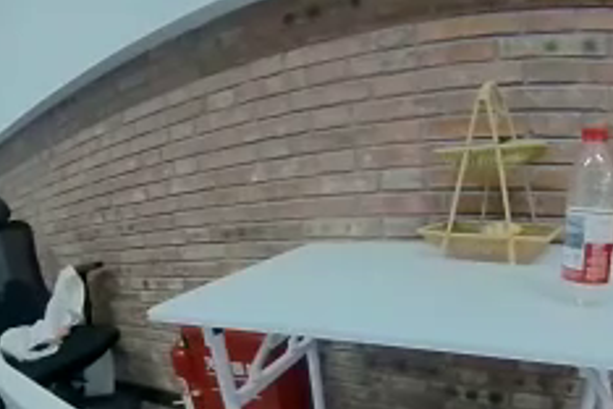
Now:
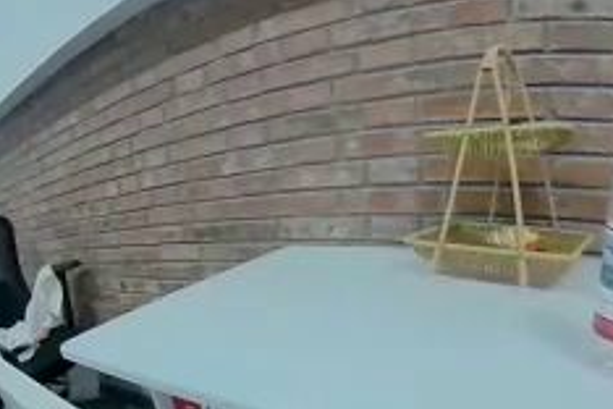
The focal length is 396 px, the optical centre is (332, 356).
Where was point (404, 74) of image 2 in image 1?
[411, 101]
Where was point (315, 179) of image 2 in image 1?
[335, 186]
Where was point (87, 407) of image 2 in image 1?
[98, 405]
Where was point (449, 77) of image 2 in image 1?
[448, 104]
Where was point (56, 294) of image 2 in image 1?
[78, 294]
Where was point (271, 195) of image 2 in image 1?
[294, 200]
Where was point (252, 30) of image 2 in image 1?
[280, 58]
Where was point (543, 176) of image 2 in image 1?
[523, 182]
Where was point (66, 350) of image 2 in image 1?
[153, 314]
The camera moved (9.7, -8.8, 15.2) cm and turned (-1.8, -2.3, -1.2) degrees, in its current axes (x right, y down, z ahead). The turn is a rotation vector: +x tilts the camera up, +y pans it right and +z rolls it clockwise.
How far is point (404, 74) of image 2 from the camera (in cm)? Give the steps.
Same point in image 1: (411, 101)
Lens distortion: too large to triangulate
Estimated depth ≈ 66.7 cm
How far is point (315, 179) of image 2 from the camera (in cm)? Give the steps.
Same point in image 1: (335, 186)
Lens distortion: too large to triangulate
Estimated depth ≈ 85.8 cm
